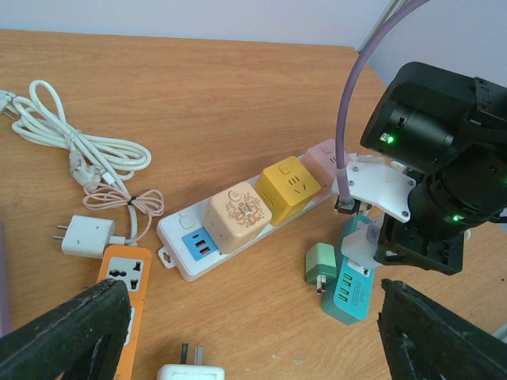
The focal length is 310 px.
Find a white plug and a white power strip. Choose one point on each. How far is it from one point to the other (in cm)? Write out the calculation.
White plug: pixel (89, 235), depth ≈ 33.1 cm
White power strip: pixel (180, 231), depth ≈ 36.6 cm
Difference in the image plane ≈ 9.0 cm
Depth difference = 36.6 - 33.1 = 3.5 cm
Distance = √(difference in the image plane² + depth difference²) = √(9.0² + 3.5²) = 9.7 cm
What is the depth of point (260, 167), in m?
0.501
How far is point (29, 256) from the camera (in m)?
0.327
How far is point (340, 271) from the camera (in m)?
0.407
